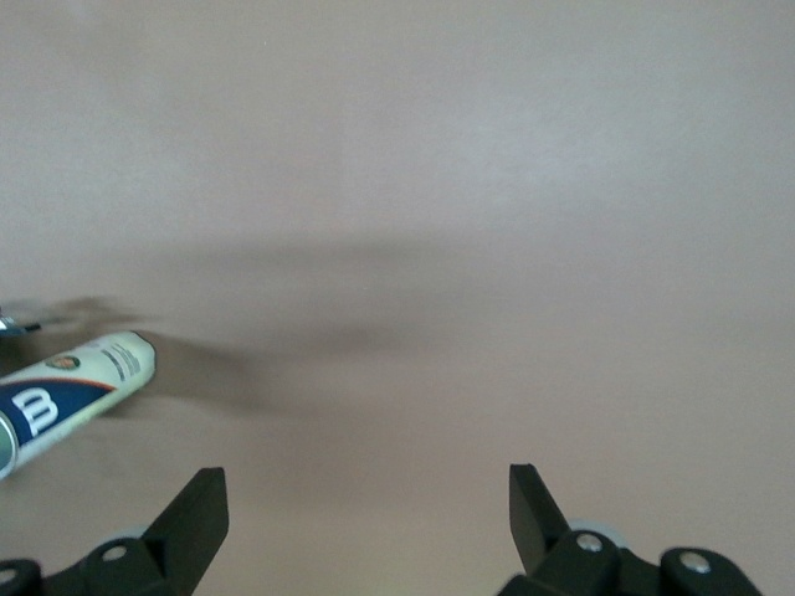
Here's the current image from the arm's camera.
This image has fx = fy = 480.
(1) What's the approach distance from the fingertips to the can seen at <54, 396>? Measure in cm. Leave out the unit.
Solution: 26.1
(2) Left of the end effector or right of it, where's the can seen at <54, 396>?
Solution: left
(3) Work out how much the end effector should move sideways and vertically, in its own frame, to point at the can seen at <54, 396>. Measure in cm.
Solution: left 29.7, down 5.7
